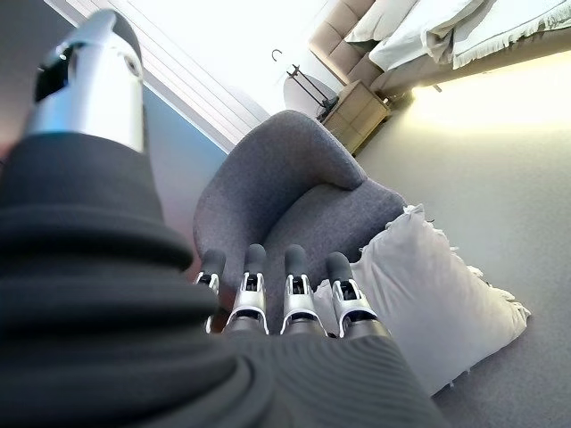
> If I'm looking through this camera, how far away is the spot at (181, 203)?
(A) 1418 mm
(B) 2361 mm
A
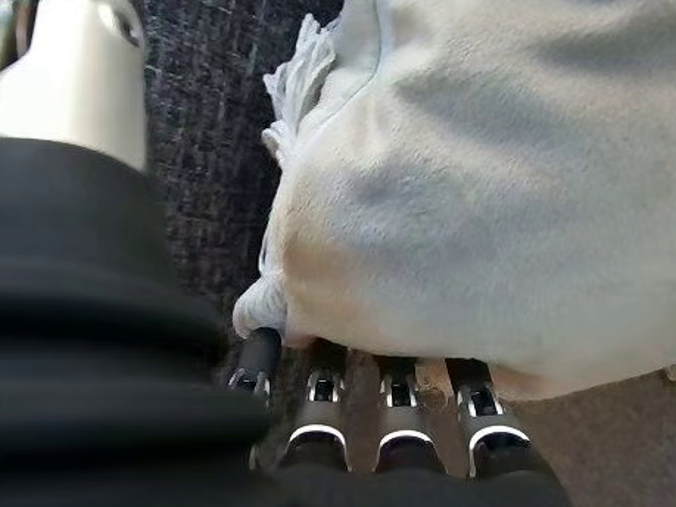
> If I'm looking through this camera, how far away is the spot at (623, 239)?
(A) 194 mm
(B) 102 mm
B
